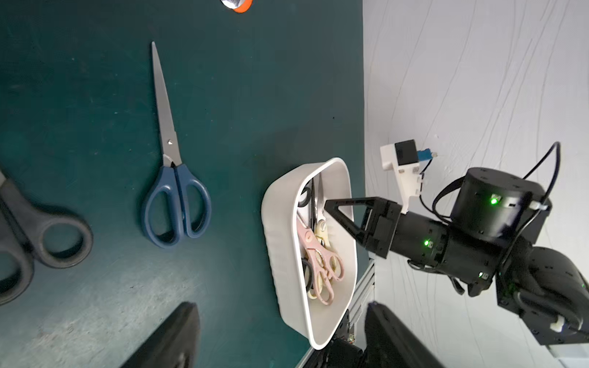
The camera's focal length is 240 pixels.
**Question:** What's the 3D distance the surface at (115, 208) to the pink shears at pixel (311, 250)? [millimeters] A rough figure will do.
**Answer:** Roughly 277 mm.

**Question:** Please tell me the depth of the pink shears at pixel (311, 250) as seen from the camera. [millimeters] A rough figure will do.
**Answer:** It's 392 mm away.

**Question:** Distance of the surface at (543, 325) from the lens? [millimeters] A rough figure will do.
**Answer:** 255 mm from the camera.

